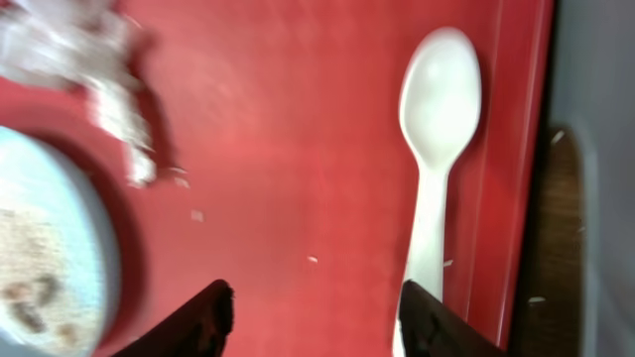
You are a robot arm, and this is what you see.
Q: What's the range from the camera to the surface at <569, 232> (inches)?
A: Roughly 5.5 inches
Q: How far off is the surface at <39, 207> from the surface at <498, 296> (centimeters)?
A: Roughly 28.6 centimeters
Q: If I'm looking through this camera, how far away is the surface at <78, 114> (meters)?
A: Roughly 0.208 meters
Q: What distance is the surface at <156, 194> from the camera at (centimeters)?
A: Roughly 19.9 centimeters
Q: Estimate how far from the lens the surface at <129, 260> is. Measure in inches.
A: Roughly 8.3 inches
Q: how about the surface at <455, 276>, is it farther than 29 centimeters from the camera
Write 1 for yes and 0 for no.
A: 0
